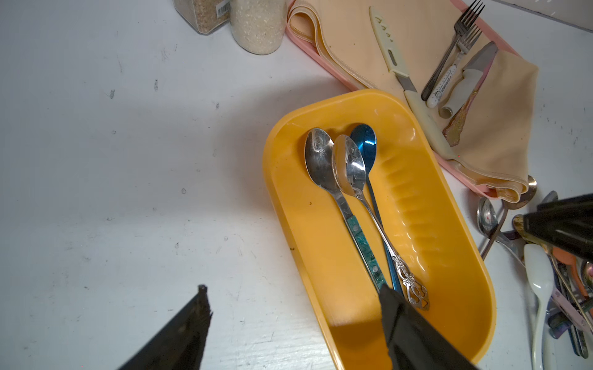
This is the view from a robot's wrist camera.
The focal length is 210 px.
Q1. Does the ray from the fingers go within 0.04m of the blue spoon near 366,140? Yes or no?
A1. No

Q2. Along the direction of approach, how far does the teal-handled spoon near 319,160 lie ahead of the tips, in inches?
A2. About 5.4in

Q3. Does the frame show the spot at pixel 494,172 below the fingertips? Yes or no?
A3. No

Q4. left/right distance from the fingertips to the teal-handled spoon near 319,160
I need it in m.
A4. Right by 0.026m

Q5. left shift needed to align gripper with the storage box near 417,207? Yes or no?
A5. No

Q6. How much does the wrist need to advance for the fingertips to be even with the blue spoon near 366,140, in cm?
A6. About 15.5cm

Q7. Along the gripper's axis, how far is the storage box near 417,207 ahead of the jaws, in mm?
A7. About 134mm

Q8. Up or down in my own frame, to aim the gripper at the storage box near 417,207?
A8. Down

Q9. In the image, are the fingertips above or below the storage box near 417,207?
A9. Below

